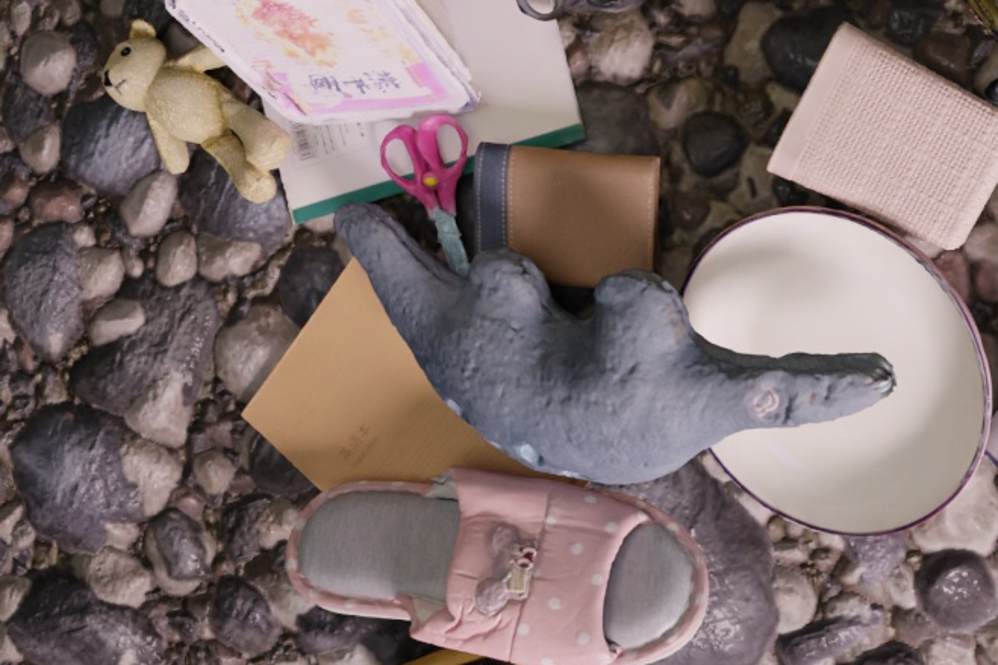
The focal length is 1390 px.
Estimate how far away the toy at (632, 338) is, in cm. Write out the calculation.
Edges: (338, 235), (895, 374)
True size ≈ 33.2 cm
Size in the image = √((895 - 338)² + (374 - 235)²) = 574 px
Depth = focal length · true size / size in the image = 1390 · 33.2 / 574 = 80.4 cm
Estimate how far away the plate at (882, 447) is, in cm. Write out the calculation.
Edges: (836, 209), (836, 535)
True size ≈ 18.3 cm
Size in the image = 535 - 209 = 326 px
Depth = focal length · true size / size in the image = 1390 · 18.3 / 326 = 78.0 cm
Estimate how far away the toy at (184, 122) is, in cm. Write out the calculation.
Edges: (125, 39), (270, 199)
True size ≈ 14.1 cm
Size in the image = √((270 - 125)² + (199 - 39)²) = 216 px
Depth = focal length · true size / size in the image = 1390 · 14.1 / 216 = 90.7 cm
